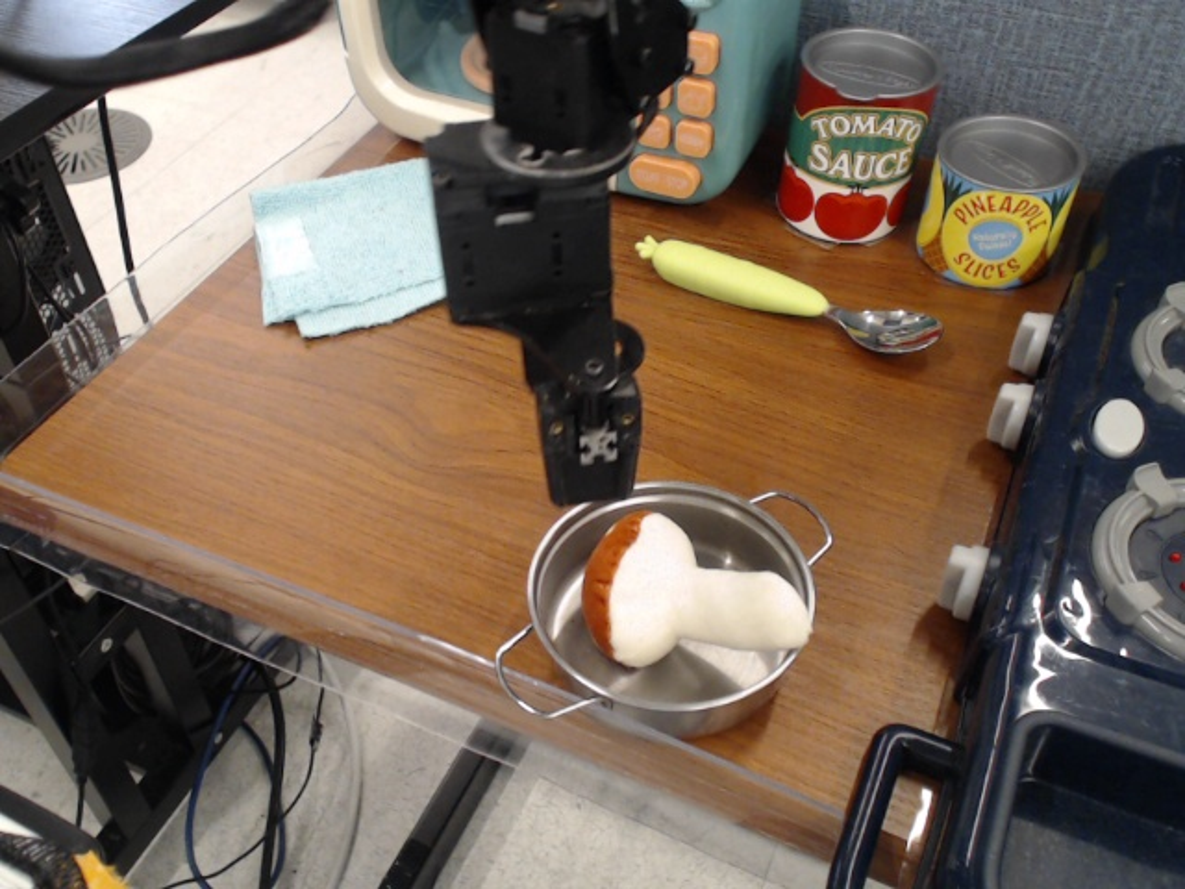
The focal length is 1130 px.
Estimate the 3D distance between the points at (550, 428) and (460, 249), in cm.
5.4
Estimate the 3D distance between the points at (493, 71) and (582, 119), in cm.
2.7
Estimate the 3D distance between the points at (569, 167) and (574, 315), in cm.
4.5
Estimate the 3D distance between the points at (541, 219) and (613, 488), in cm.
8.9
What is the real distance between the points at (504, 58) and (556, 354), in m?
0.075
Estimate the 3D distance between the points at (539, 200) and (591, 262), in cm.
2.5
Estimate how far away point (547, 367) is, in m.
0.385
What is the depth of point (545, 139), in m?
0.287
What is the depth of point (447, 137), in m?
0.298
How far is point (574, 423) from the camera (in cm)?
31.1
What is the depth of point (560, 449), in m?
0.317
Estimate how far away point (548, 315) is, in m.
0.312
